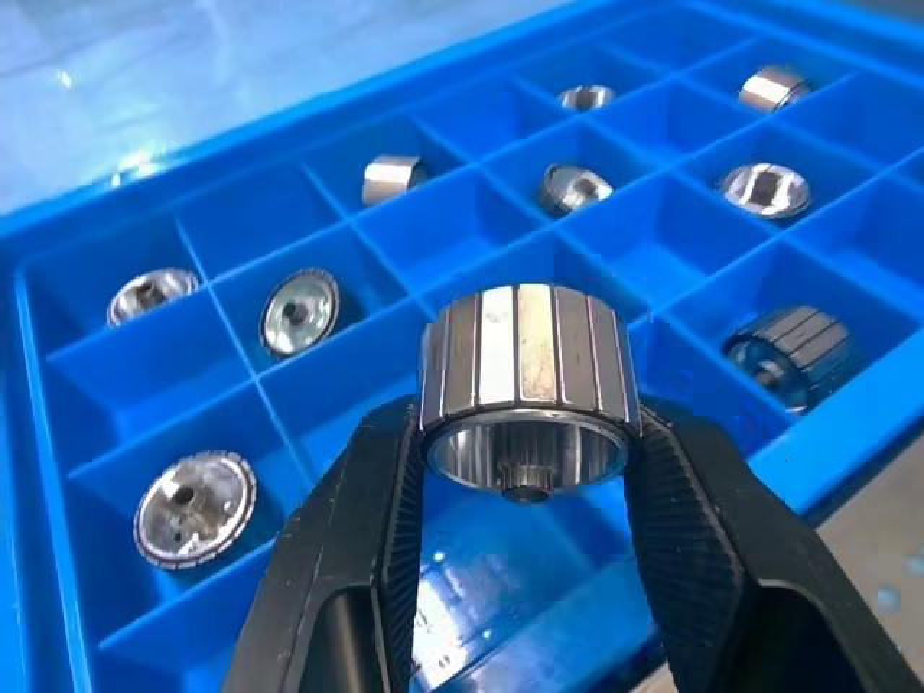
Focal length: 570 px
What's the minimum gripper opening that fits around the ridged silver metal roller at (530, 417) (centimeters)? Answer: Around 3.1cm.
